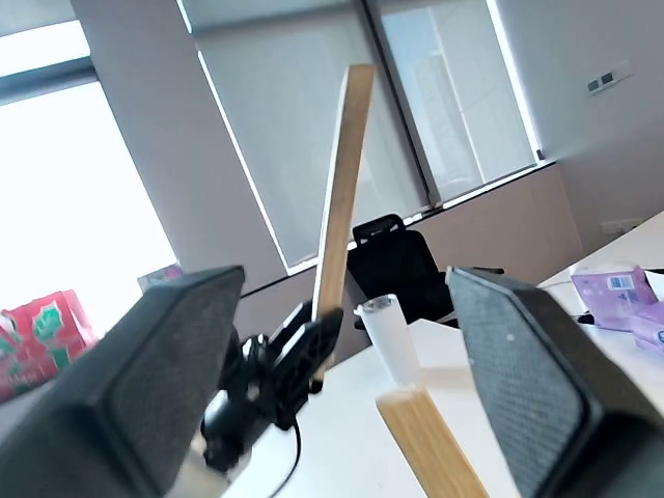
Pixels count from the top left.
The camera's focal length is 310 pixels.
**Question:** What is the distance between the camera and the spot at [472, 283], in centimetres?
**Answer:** 8.3 centimetres.

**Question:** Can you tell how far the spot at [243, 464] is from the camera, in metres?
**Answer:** 0.304 metres.

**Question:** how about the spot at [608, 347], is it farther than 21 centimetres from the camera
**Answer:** Yep.

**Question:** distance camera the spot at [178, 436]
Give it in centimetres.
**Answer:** 6.7 centimetres.

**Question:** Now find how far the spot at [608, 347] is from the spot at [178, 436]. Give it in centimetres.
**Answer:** 68.8 centimetres.

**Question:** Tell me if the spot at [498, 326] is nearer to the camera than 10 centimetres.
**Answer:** Yep.

